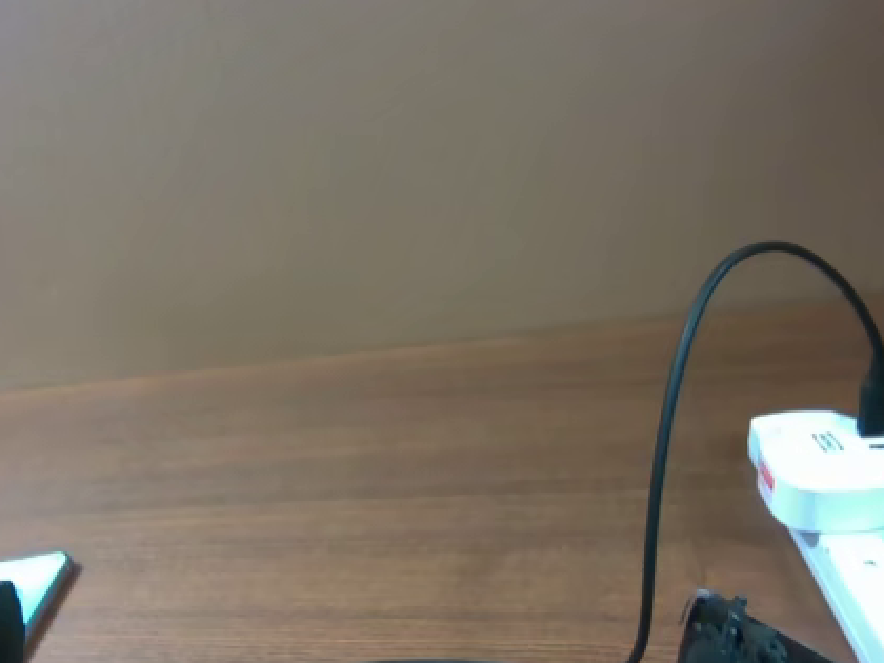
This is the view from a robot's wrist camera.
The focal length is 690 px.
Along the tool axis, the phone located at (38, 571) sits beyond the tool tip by 0.26 m.
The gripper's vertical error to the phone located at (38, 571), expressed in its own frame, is 0.21 m down.
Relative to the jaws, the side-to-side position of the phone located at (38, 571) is 0.20 m left.
